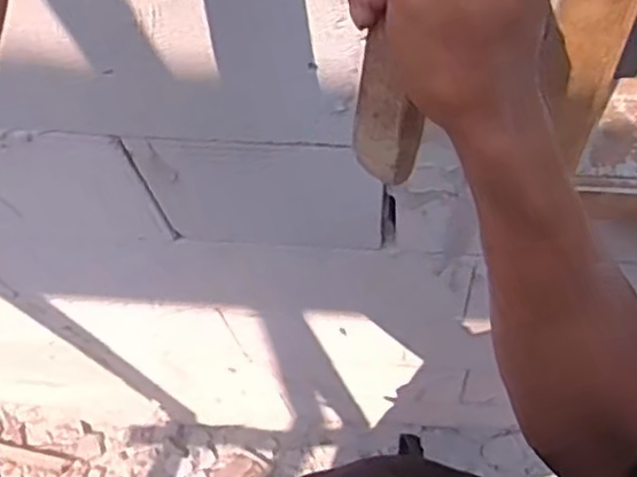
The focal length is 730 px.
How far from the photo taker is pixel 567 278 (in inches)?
12.68

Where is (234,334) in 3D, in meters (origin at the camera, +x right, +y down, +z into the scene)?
(-0.114, 0.135, 1.067)

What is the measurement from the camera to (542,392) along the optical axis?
36.8cm

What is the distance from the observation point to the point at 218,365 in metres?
1.21

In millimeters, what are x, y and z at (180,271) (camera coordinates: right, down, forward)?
(-163, 39, 922)

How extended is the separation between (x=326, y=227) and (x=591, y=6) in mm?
388

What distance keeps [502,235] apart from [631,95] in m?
0.40

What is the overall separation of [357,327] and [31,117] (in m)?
0.51

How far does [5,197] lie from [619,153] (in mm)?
606

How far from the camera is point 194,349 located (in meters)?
1.17

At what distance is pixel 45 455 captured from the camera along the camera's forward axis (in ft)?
5.12

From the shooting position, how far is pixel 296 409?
1396 mm

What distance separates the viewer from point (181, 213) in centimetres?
75.7

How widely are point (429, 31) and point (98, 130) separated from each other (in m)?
0.48

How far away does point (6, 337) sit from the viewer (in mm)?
1532

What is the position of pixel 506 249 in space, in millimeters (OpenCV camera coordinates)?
(86, 5, 321)

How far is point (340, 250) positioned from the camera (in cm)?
80.9
